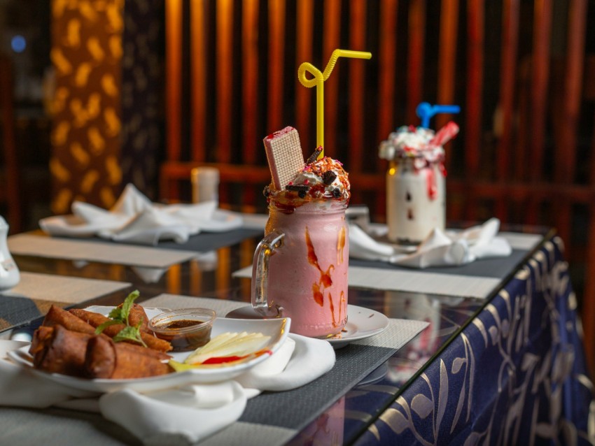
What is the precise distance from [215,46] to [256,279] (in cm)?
300

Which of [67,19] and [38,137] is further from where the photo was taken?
[38,137]

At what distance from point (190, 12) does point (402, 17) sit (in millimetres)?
1446

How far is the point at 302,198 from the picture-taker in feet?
3.11

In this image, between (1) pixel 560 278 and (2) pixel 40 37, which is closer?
(1) pixel 560 278

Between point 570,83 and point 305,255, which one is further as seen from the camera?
point 570,83

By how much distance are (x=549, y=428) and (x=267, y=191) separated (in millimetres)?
1145

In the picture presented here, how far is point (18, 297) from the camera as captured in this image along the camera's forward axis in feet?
4.01

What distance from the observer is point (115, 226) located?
1.84 meters

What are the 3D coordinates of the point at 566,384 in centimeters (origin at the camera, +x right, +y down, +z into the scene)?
(67, 41, 191)

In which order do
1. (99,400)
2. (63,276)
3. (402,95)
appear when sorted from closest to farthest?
(99,400) < (63,276) < (402,95)

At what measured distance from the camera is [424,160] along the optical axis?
163cm

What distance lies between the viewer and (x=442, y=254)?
1523mm

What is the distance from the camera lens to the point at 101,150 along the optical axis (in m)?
3.60

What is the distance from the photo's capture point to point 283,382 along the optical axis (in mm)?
782

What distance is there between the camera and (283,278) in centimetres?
97

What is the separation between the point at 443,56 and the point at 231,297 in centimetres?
209

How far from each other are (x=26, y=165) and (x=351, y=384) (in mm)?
4427

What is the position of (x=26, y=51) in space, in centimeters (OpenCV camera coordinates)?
(-202, -128, 567)

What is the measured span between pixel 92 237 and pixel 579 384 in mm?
1263

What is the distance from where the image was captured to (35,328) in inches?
40.8

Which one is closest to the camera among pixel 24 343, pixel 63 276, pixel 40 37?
pixel 24 343

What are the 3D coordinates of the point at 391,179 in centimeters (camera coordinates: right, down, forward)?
(21, -10, 168)
